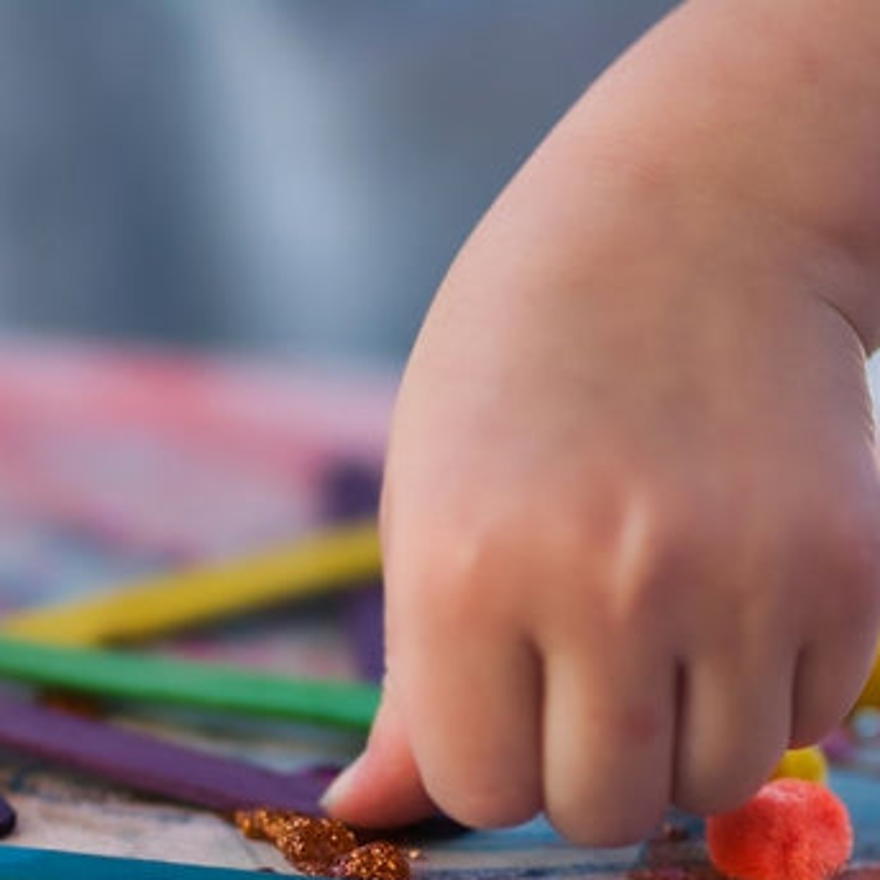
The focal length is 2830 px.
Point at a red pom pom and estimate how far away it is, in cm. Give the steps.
Position in the image: (784, 837)
Edges: (709, 853), (850, 827)
Size in the image = sqrt((850 - 709)**2 + (853 - 827)**2) = 143 px
Real size ~ 1.3 cm
Depth = focal length * real size / size in the image = 2830 * 1.3 / 143 = 25.7 cm
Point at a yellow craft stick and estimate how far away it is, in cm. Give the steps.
Position in the image: (205, 589)
Edges: (1, 630), (379, 548)
Size in the image = sqrt((379 - 1)**2 + (630 - 548)**2) = 387 px
Real size ~ 4.7 cm
Depth = focal length * real size / size in the image = 2830 * 4.7 / 387 = 34.4 cm
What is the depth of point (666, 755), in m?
0.24
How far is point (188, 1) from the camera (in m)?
0.48
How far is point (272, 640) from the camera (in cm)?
33.7
